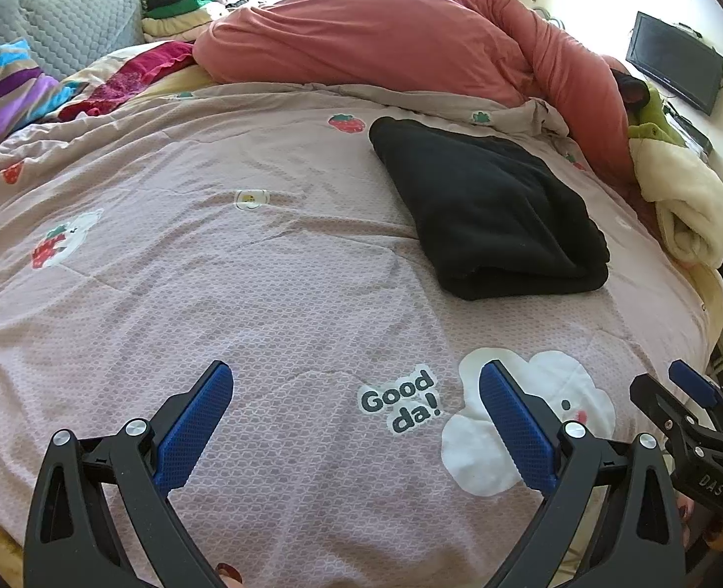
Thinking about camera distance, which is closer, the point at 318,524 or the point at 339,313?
the point at 318,524

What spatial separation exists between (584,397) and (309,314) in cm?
20.5

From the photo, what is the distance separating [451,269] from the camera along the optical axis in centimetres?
20.8

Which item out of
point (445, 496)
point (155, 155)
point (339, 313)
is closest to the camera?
point (445, 496)

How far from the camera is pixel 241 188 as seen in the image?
276mm

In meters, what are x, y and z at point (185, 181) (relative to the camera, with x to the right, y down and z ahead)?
(-0.187, -0.119, 0.270)

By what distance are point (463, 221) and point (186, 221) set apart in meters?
0.228

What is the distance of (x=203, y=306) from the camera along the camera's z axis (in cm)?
17.9

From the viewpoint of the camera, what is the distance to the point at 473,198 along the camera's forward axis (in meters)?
0.222

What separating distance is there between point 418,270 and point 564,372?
0.458 feet

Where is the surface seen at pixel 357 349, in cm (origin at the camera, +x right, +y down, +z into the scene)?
(-0.2, 3.3, 17.9)

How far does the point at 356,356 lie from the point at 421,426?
0.181 feet

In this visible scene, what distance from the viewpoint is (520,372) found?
18.2cm

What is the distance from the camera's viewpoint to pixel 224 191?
264 mm

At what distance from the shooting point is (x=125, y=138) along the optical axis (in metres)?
0.309

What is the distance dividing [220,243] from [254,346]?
10.3cm

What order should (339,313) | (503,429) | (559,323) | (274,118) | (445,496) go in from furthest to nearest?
(274,118) → (559,323) → (339,313) → (445,496) → (503,429)

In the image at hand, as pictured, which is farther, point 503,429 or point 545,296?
point 545,296

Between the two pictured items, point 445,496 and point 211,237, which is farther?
point 211,237

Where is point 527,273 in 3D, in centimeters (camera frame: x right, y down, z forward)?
(13.6, -1.5, 22.4)

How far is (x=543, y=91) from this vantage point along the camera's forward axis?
0.481 metres

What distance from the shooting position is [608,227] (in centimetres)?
35.4

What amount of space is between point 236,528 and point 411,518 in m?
0.082
